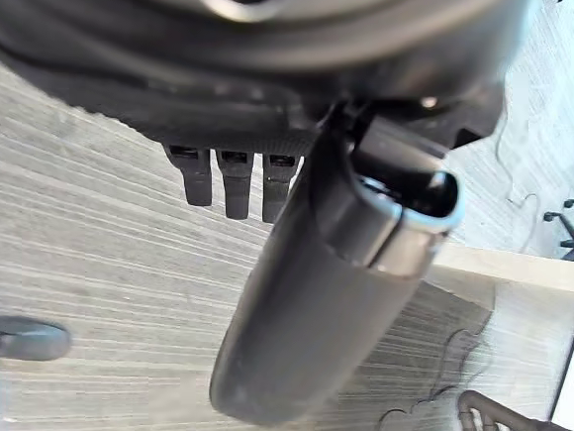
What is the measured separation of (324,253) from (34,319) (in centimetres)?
69.1

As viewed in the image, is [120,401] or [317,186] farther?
[120,401]

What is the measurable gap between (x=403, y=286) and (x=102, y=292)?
0.667 m

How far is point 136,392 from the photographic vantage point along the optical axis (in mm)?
633

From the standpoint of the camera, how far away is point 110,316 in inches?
23.57

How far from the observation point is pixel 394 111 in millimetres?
55

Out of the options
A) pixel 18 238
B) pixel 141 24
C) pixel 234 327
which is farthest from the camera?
pixel 18 238

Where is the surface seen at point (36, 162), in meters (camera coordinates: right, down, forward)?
(-0.437, -0.091, 0.530)

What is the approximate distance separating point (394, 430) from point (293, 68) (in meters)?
1.404

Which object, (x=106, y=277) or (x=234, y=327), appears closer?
(x=234, y=327)

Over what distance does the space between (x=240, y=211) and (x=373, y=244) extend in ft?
0.399

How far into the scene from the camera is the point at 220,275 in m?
0.712

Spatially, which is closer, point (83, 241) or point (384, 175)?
point (384, 175)

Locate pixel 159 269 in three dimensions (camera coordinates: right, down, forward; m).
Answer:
(-0.271, 0.114, 0.639)

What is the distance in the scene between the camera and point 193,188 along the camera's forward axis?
145 mm

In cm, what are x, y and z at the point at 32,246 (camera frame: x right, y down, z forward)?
(-45.0, 5.5, 53.2)

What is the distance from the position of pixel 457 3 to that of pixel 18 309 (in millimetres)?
723

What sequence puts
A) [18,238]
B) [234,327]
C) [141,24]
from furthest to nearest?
[18,238]
[234,327]
[141,24]

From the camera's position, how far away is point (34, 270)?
0.535 meters

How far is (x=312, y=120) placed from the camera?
6.1cm

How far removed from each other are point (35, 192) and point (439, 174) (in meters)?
0.666

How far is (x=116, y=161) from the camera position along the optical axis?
590 mm

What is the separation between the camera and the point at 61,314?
55.9 cm
